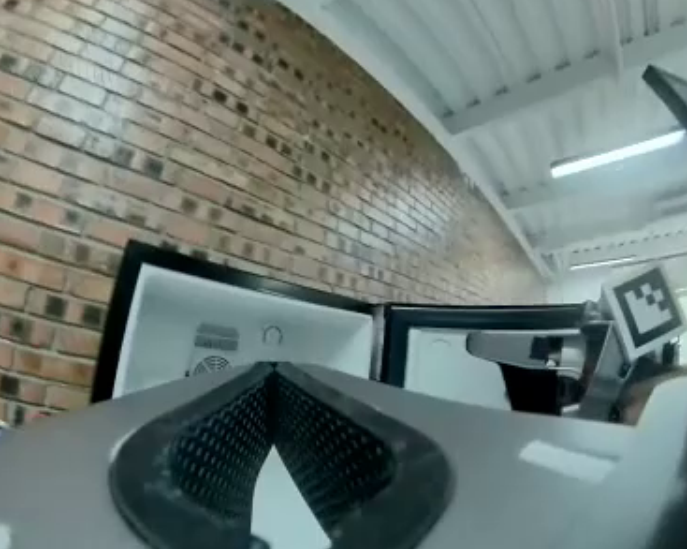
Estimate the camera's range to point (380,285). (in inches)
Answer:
45 inches
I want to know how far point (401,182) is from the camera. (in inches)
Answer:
53 inches
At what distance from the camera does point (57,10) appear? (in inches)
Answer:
11 inches
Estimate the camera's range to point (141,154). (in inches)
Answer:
20 inches
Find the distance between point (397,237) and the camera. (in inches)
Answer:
50 inches
